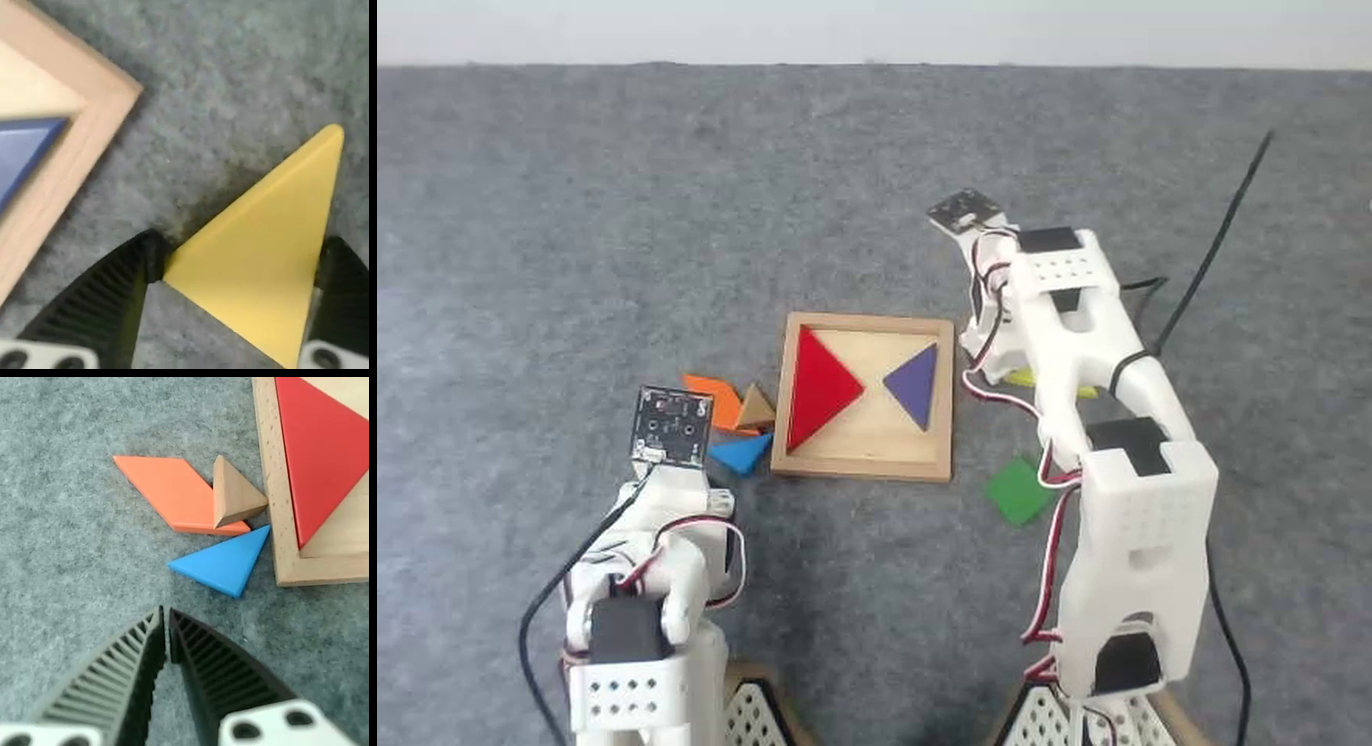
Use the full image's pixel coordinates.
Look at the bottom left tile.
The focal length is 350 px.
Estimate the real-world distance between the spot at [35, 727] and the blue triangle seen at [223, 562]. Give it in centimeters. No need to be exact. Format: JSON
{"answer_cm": 9}
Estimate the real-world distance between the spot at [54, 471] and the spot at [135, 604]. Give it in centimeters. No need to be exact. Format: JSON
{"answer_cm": 8}
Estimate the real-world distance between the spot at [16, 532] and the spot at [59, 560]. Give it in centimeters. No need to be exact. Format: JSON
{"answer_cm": 3}
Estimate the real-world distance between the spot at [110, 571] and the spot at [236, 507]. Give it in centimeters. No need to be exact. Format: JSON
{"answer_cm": 6}
